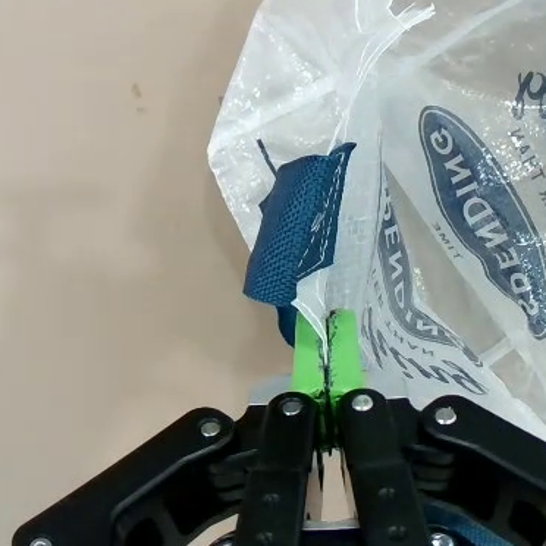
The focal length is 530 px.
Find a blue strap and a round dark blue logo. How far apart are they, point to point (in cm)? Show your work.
Blue strap: pixel (298, 229), depth ≈ 13.7 cm
Round dark blue logo: pixel (486, 219), depth ≈ 30.5 cm
Difference across the image ≈ 9.2 cm
Depth difference = 30.5 - 13.7 = 16.8 cm
Straight-line distance = √(difference across the image² + depth difference²) = √(9.2² + 16.8²) = 19.2 cm
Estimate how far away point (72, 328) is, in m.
0.303
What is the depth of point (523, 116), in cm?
28.6
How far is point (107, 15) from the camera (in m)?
0.321
